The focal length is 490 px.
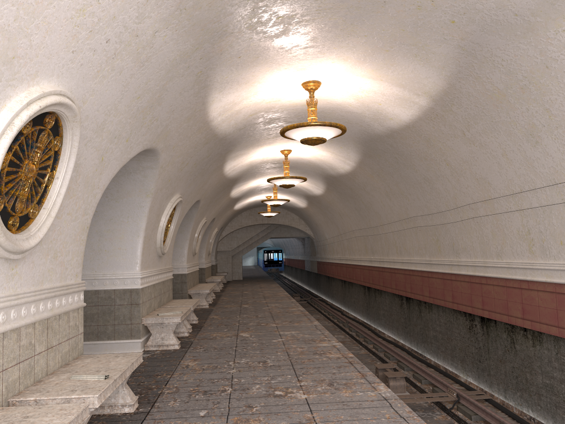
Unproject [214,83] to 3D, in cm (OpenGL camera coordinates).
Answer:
(-85, 161, -614)

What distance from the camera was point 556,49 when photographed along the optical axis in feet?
15.2

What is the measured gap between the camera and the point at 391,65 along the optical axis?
21.2 feet

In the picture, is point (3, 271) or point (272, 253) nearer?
point (3, 271)

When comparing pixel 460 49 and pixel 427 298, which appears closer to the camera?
pixel 460 49

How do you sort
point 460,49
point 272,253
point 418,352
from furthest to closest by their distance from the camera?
point 272,253
point 418,352
point 460,49

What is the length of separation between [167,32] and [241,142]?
5898 mm

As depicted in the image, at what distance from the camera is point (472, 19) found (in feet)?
16.1

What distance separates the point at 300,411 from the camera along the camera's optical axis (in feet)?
14.8

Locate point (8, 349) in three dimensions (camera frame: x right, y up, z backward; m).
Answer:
(-1.91, -0.95, -3.40)

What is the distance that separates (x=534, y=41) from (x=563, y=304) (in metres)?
3.29

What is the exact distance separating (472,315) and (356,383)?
4295 millimetres

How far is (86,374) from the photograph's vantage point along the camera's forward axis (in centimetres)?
405

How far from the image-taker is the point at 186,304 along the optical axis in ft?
31.6

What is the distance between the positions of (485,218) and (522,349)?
2.03 metres

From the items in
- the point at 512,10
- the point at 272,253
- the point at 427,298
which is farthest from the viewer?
the point at 272,253

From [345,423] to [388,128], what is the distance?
228 inches

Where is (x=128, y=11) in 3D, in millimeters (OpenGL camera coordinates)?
(-1117, 1458, -3558)

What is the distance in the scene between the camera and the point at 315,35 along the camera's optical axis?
5780 millimetres

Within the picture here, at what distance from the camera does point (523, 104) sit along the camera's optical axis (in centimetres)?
560

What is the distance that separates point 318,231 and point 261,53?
18843 mm

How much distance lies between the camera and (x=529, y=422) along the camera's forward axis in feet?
22.6
